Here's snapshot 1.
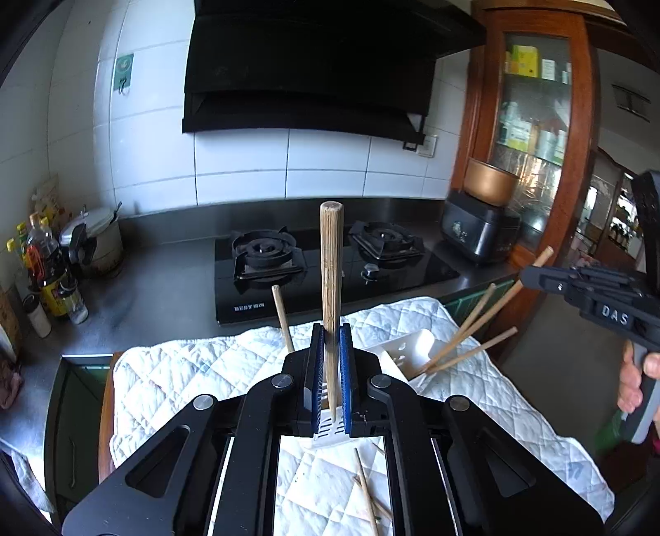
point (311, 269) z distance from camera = 73 cm
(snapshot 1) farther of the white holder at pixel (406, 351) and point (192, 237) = point (192, 237)
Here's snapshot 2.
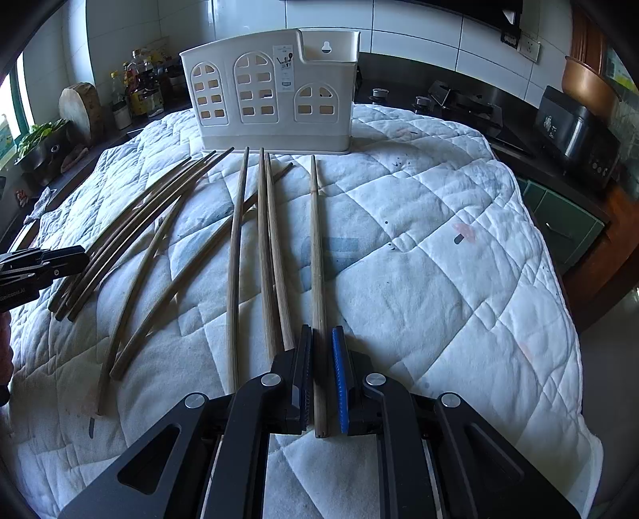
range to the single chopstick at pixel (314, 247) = 16 cm
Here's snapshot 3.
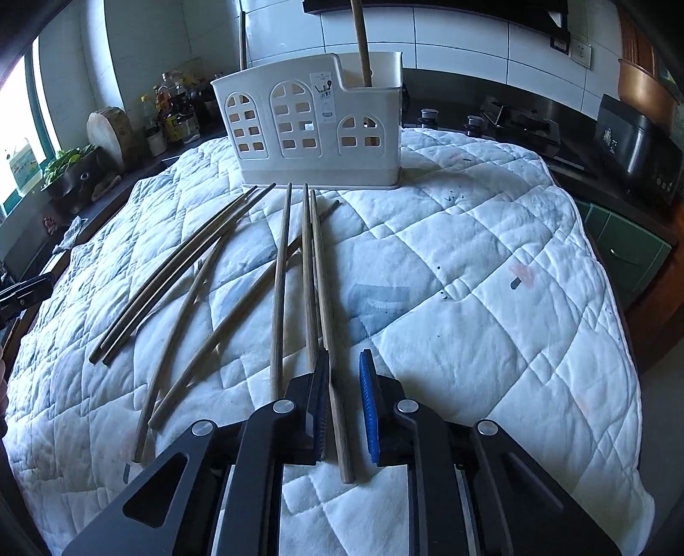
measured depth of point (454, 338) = 14 cm
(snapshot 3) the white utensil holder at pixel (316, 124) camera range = 21 cm
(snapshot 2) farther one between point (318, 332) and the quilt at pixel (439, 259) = the quilt at pixel (439, 259)
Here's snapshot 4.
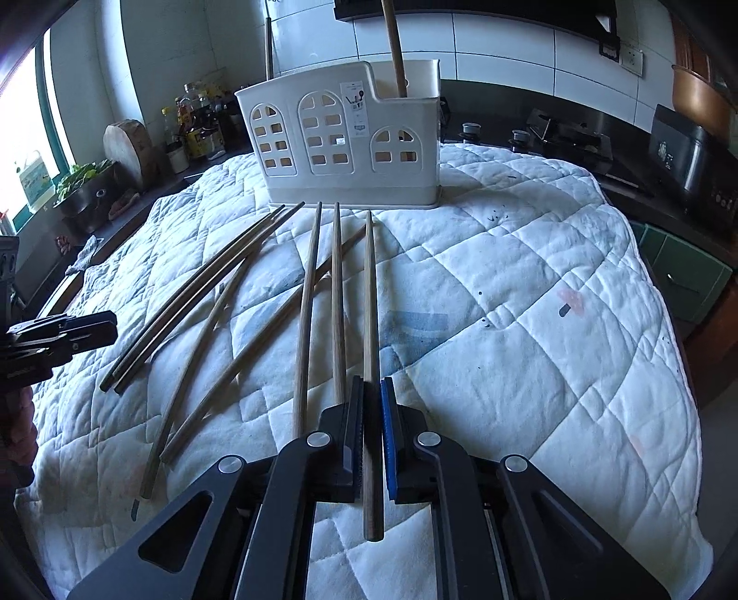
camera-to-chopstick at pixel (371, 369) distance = 14 cm
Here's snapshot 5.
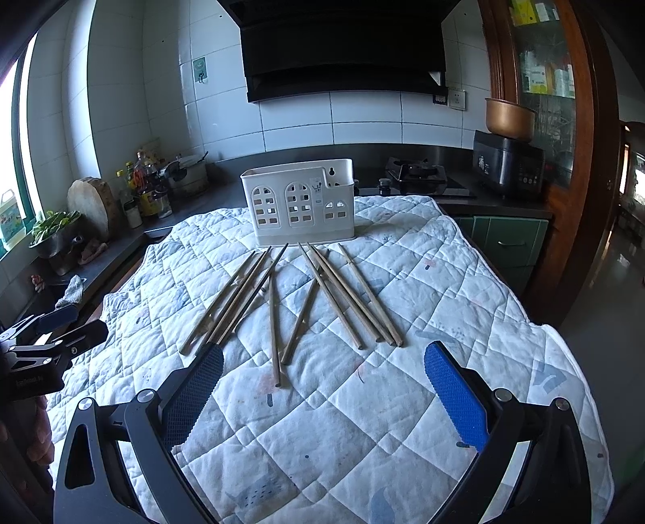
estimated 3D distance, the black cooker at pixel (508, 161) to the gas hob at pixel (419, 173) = 36 cm
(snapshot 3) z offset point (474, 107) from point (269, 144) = 41 cm
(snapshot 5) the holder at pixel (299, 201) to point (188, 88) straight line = 111 cm
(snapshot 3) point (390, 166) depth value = 24 cm
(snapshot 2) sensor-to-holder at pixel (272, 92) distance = 19 cm
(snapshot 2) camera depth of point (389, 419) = 6 cm
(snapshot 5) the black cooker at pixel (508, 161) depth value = 62 cm
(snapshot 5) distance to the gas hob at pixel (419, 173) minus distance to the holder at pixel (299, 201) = 42 cm
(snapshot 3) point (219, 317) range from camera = 17 cm
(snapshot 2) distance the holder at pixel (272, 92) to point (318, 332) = 23 cm
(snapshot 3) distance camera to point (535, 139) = 45 cm
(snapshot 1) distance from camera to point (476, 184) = 81 cm
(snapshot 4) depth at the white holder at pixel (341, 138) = 21 cm
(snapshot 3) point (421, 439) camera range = 6 cm
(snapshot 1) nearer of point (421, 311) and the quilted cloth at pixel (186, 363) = the quilted cloth at pixel (186, 363)
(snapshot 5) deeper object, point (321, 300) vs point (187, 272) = point (187, 272)
